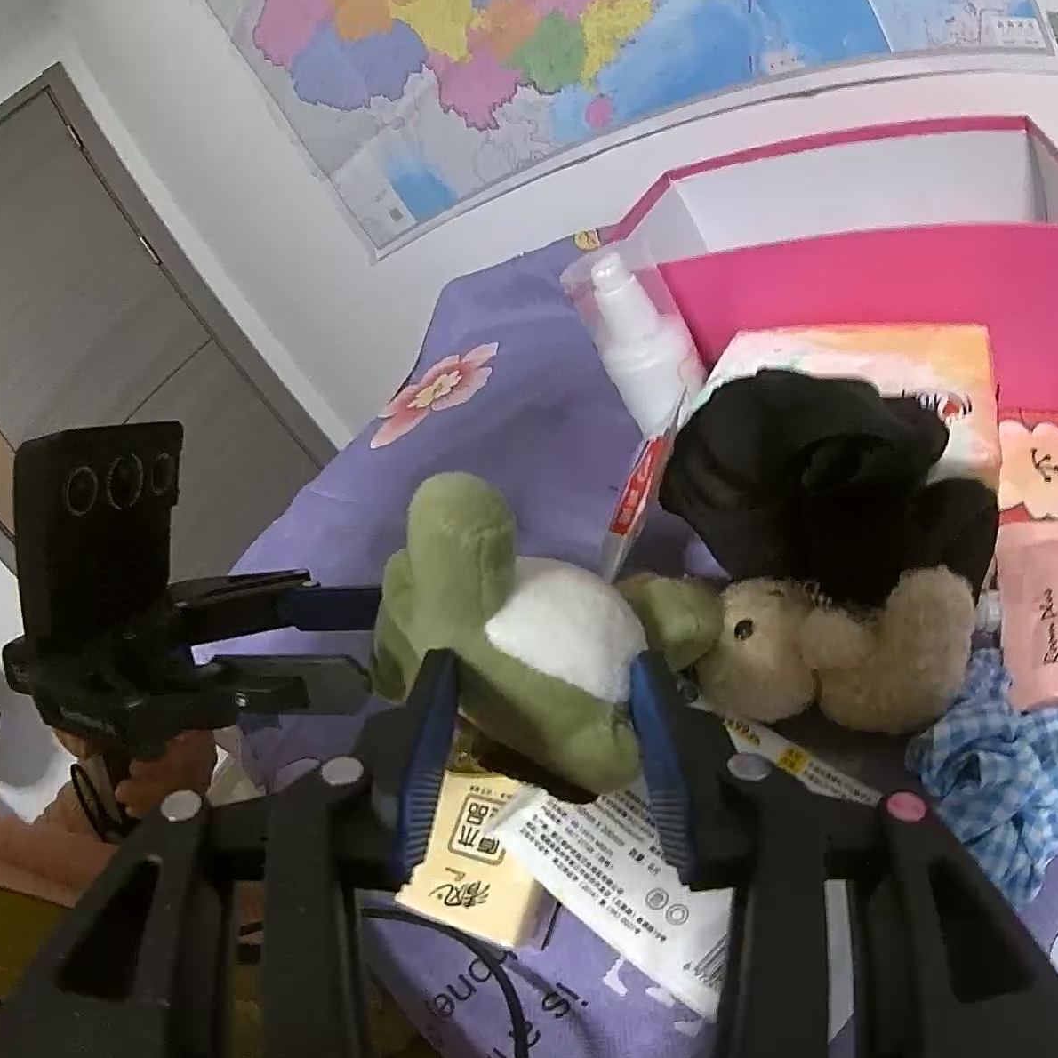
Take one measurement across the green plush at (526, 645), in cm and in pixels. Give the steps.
Real size: about 4.5 cm
Edge pixels: (485, 734), (566, 563)
Apparent size = sqrt((566 - 485)^2 + (734 - 563)^2) = 189 px
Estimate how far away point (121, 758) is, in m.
0.174
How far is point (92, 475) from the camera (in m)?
0.148
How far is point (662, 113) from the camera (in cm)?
36.6
